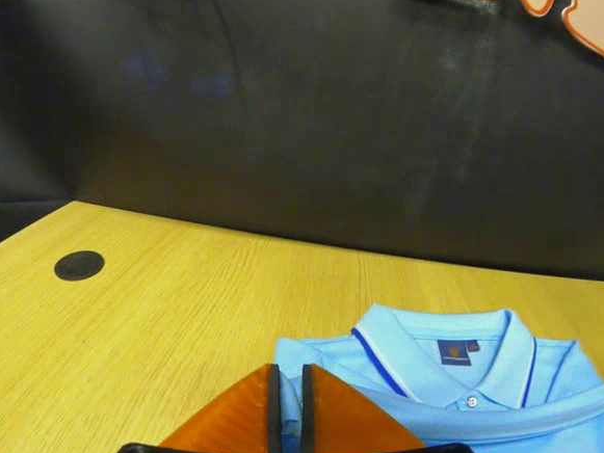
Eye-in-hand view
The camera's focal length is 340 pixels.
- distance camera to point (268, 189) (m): 0.35
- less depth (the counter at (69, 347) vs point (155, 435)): point (155, 435)
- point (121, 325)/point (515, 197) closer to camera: point (121, 325)
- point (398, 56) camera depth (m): 0.26
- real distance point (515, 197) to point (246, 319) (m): 0.31
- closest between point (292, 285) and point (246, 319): point (246, 319)
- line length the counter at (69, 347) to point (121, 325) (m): 0.05
